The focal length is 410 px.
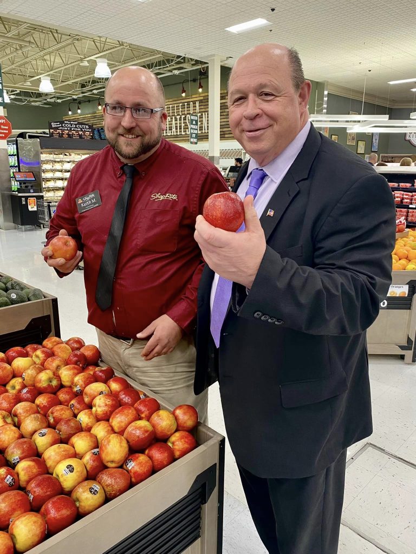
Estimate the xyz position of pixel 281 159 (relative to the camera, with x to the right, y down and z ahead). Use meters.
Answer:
(0.23, -0.36, 1.25)

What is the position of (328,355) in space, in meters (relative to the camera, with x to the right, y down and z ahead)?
(0.35, 0.23, 1.19)

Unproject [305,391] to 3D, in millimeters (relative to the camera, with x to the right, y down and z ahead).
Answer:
(287, 336, 1190)

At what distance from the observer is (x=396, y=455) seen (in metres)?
2.56

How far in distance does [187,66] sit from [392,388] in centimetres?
1343

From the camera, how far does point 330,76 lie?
1348 cm

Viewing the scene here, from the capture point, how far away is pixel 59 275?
2.19 m

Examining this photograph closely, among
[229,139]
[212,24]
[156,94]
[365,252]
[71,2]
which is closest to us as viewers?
[365,252]

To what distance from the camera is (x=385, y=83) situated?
14625 mm

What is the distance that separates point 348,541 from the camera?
196cm

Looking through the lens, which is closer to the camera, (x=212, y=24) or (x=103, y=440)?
(x=103, y=440)

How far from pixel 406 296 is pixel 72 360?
126 inches

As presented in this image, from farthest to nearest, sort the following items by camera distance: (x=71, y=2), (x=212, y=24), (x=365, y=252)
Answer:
(x=212, y=24) → (x=71, y=2) → (x=365, y=252)

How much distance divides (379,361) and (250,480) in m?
2.68

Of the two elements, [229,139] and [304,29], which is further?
[229,139]

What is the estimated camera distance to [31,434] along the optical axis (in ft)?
4.42

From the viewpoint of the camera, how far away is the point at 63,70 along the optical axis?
16.7 m

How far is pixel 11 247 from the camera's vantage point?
8.65 metres

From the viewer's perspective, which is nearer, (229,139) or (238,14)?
(238,14)

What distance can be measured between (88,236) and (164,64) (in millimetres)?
15212

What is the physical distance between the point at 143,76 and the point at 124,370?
54.8 inches

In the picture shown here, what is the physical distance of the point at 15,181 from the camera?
443 inches

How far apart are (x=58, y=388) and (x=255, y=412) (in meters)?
0.83
